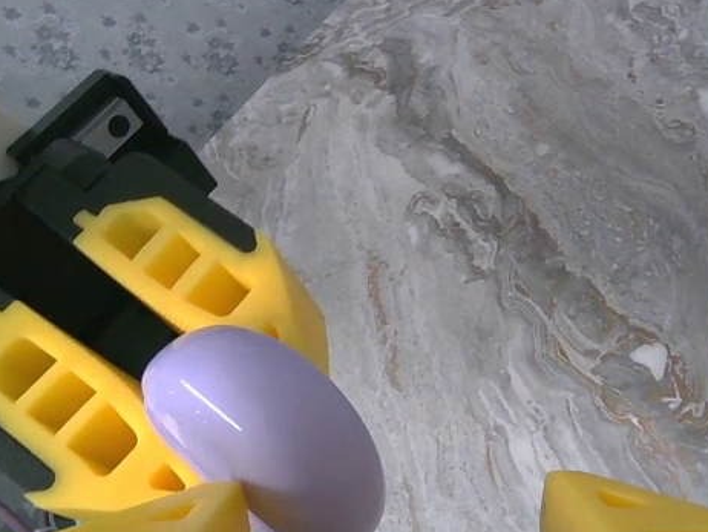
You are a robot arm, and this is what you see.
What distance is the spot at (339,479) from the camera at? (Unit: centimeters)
I'd say 9.5 cm.
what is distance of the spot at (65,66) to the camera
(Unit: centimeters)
I'd say 63.3 cm.
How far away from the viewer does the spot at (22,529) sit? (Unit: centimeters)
43.6 cm, roughly.
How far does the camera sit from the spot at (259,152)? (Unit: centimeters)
Approximately 63.0 cm.
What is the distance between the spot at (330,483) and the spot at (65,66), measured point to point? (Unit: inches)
I get 26.0 in.
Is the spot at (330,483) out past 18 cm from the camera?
No.
